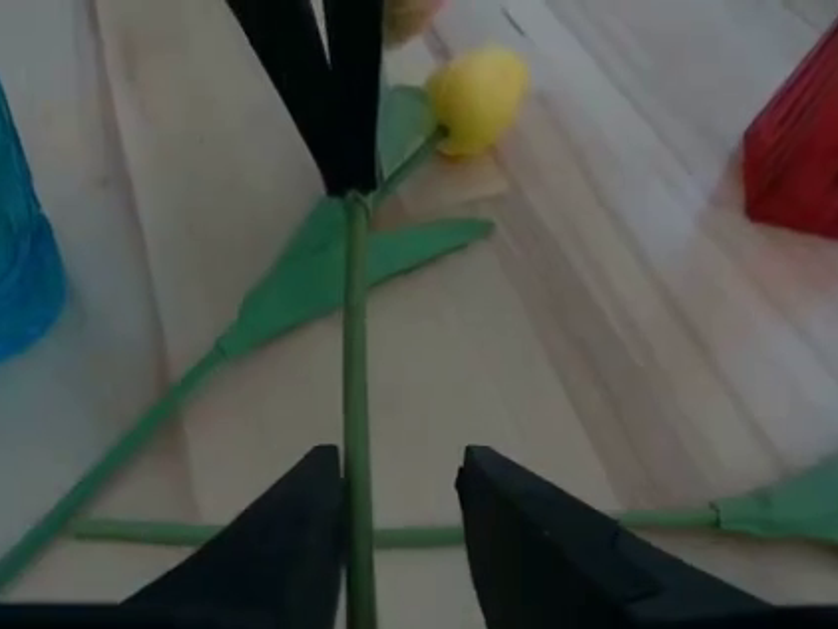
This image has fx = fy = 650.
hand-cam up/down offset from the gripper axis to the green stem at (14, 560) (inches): 2 down
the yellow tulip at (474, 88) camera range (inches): 9
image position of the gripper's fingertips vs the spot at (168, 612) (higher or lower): higher
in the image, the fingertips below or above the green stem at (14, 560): above
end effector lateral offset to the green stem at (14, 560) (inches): 4 to the left
